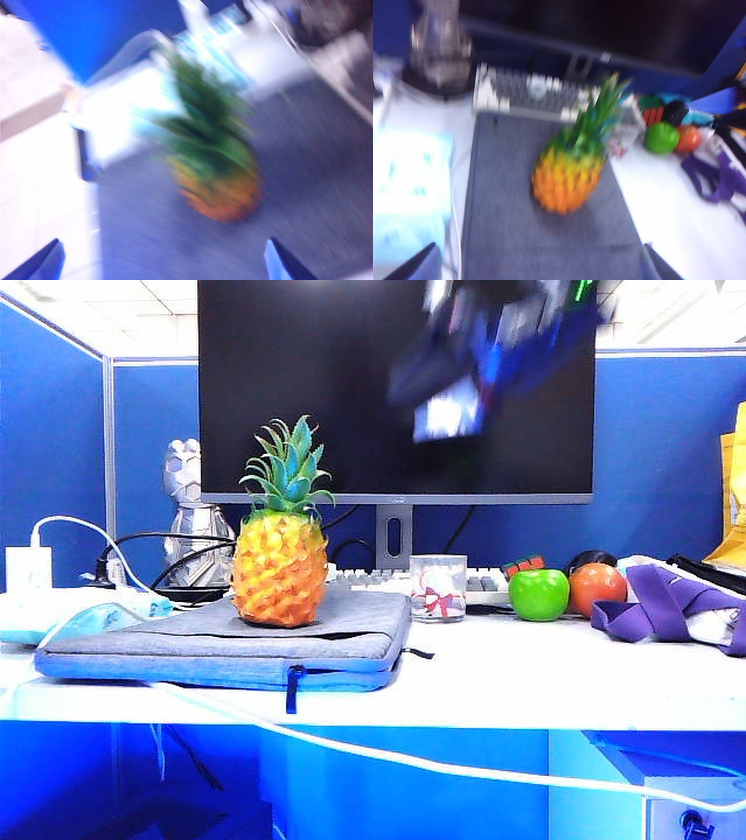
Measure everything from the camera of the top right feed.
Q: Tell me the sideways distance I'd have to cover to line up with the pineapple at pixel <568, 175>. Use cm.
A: 1.3 centimeters right.
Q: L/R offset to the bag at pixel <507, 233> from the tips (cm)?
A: 7.2 centimeters left.
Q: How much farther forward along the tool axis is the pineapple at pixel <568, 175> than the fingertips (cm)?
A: Approx. 23.7 centimeters.
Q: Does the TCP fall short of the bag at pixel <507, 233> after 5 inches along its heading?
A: Yes.
